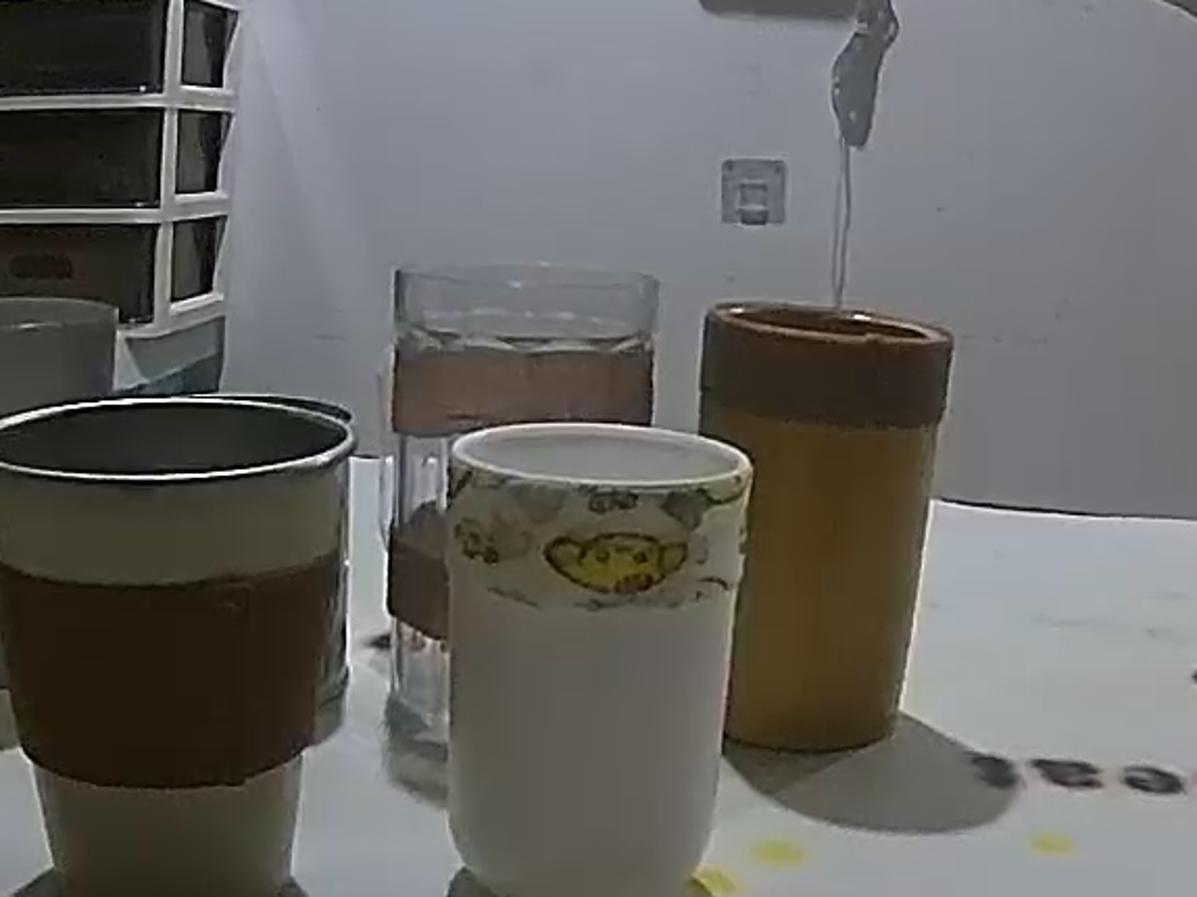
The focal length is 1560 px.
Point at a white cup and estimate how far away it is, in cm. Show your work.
Pixel: (595, 545)
Edges: (451, 671), (728, 671)
Span in pixels = 728 - 451 = 277 px
Real span: about 6.0 cm
Depth = focal length * real span / span in pixels = 1560 * 6.0 / 277 = 33.8 cm
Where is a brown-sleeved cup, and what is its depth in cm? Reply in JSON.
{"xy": [839, 403], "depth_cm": 42.1}
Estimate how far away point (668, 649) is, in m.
0.327
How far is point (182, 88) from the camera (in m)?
1.176
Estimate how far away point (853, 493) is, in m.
0.430
